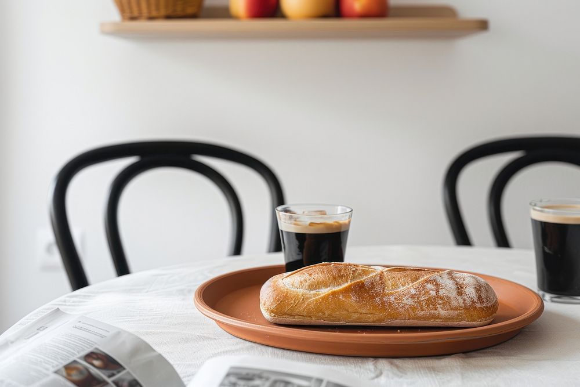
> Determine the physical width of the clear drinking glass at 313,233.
7.5 cm
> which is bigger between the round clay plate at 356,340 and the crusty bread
The round clay plate
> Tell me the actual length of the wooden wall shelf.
67.5 cm
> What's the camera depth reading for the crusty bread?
83.9 cm
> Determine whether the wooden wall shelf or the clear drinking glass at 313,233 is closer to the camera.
The clear drinking glass
